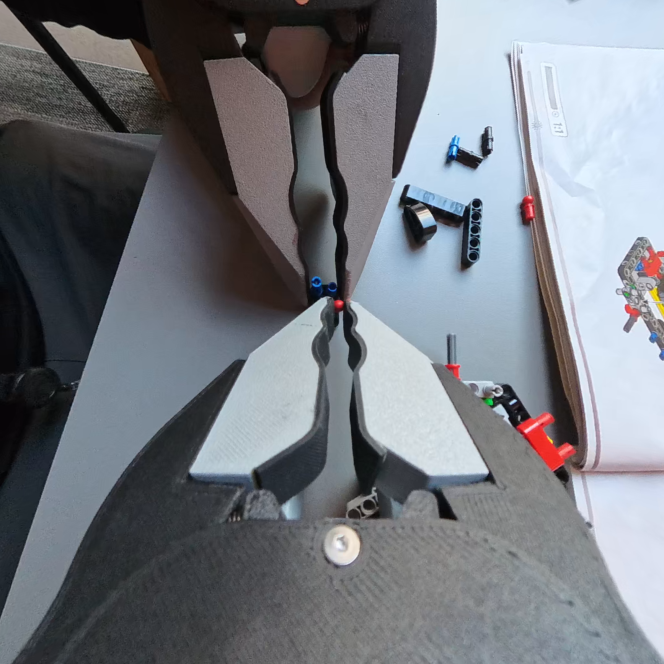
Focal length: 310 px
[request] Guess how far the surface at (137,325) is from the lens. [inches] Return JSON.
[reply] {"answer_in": 6.6}
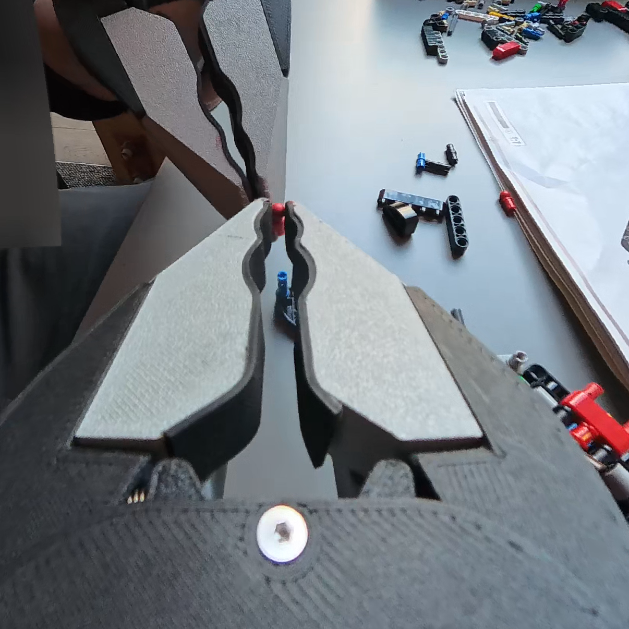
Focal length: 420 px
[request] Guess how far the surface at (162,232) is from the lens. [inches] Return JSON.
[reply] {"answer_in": 9.4}
